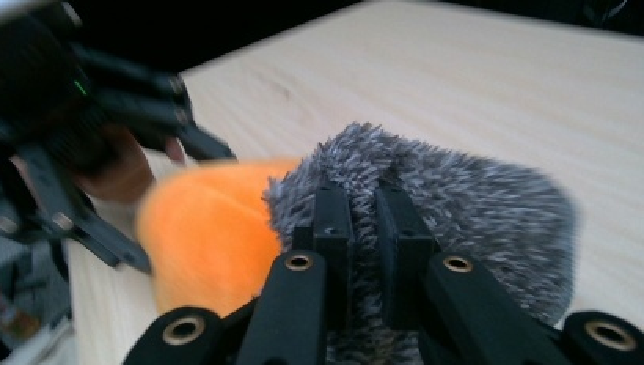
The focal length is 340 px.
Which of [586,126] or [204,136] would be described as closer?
[204,136]

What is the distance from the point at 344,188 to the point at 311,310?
0.182 feet

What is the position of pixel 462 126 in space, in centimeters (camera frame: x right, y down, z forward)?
(13.1, -5.2, 31.7)

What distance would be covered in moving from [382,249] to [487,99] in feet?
1.035

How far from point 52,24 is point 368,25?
0.477m

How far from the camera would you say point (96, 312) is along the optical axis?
0.233 meters

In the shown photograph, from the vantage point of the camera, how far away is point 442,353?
0.061m

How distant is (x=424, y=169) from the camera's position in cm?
11.3

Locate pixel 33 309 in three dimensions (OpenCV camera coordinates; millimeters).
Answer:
(-930, 408, 1097)

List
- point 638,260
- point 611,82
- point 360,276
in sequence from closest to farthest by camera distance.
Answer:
point 360,276 < point 638,260 < point 611,82

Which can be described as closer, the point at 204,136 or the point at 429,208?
the point at 429,208

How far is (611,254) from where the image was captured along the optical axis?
203 millimetres

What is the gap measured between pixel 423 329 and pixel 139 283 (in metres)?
0.235

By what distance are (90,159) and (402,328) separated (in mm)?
207

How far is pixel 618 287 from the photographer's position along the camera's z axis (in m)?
0.188

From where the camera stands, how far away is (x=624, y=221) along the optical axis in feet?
0.714

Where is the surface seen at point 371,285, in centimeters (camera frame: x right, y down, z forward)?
(1.3, 2.7, 8.9)

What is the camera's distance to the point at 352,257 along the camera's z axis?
0.077m

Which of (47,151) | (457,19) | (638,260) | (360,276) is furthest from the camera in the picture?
(457,19)

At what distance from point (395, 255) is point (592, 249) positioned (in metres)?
0.203

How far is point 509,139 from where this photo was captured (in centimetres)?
29.4

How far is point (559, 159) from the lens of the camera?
0.871 ft

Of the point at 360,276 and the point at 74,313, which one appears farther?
the point at 74,313
